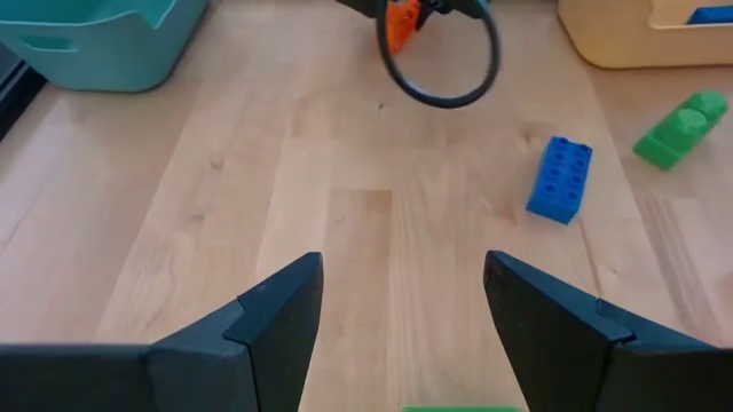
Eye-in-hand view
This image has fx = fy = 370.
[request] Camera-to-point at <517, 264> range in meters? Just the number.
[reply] 0.095
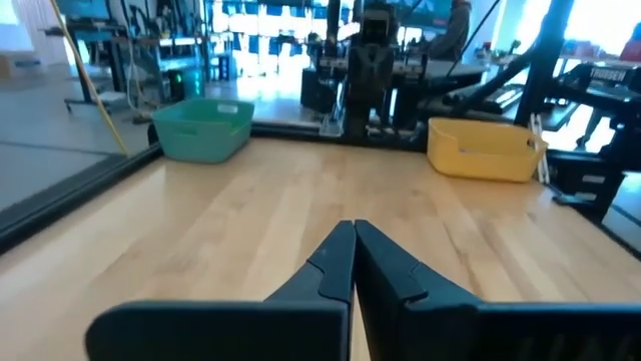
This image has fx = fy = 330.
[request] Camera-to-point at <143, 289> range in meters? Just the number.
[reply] 0.300
